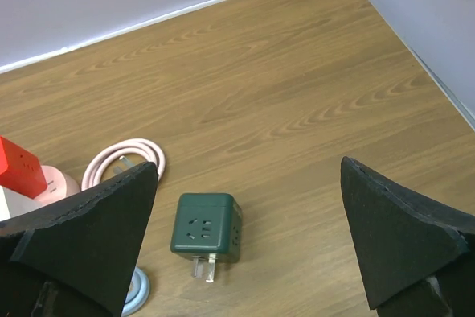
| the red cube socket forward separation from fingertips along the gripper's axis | 0.100 metres |
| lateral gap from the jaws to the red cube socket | 0.255 metres to the left |
